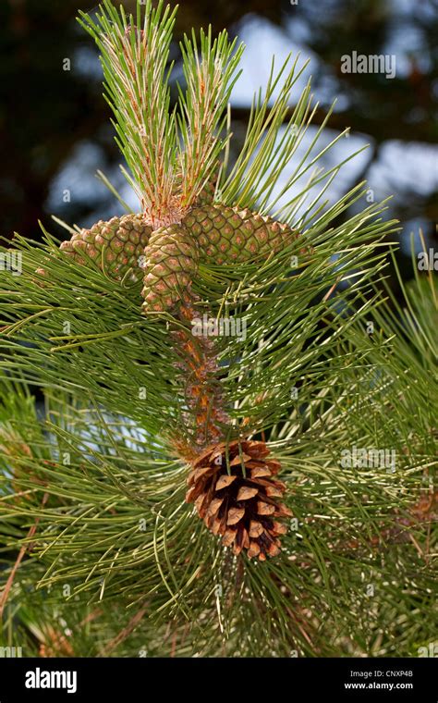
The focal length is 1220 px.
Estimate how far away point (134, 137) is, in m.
0.629
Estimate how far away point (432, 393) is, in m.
0.741
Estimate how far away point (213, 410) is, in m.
0.687
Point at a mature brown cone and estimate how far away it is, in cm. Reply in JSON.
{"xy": [240, 497], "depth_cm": 66.2}
